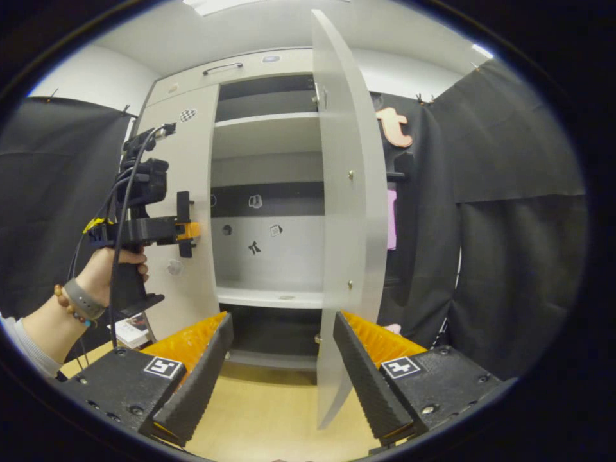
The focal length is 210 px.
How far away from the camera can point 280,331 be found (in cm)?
54.8

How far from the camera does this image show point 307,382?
416 mm

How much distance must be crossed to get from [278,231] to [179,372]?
0.59 meters

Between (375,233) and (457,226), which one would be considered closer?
(375,233)

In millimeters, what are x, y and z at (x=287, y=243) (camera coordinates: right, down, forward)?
(-65, 45, 645)

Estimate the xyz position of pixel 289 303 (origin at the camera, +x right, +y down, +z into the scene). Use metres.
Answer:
(-0.036, 0.170, 0.401)

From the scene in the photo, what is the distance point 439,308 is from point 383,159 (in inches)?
43.22

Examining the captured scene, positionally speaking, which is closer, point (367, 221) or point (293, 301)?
point (367, 221)

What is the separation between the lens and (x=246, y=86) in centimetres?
39.3

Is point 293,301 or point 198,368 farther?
point 293,301

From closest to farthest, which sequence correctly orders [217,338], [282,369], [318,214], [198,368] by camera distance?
[198,368]
[217,338]
[282,369]
[318,214]

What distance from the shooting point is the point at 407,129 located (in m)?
0.81

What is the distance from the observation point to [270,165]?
62.7 cm

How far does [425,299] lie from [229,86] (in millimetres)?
1213

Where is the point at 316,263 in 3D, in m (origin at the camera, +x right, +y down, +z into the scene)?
(0.027, 0.117, 0.646)

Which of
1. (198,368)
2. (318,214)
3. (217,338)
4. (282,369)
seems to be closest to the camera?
(198,368)

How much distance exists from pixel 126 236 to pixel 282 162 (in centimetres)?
54.5

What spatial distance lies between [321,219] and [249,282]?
1.108ft

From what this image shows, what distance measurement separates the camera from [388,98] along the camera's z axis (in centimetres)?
82.0

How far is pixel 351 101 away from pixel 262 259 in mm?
599

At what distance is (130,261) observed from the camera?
0.18 meters

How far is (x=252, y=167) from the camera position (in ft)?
2.07

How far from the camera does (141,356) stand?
0.178 feet
